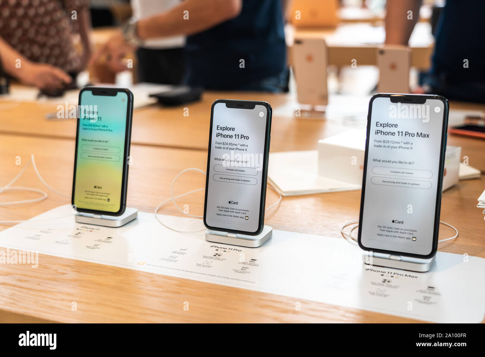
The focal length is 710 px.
Prompt: Measure the iphone 11 display phone at 403,175 for me, longest side.
Response: 15.0 cm

Prompt: Tell me how wide the iphone 11 display phone at 403,175 is.
Response: 7.4 cm

Prompt: depth of the iphone 11 display phone at 403,175
Response: 66.5 cm

Prompt: From the camera, how far is the phone display stand at 398,262?
Response: 66.5 cm

Prompt: Roughly how long would you say the phone display stand at 398,262 is?
Response: 6.5 cm

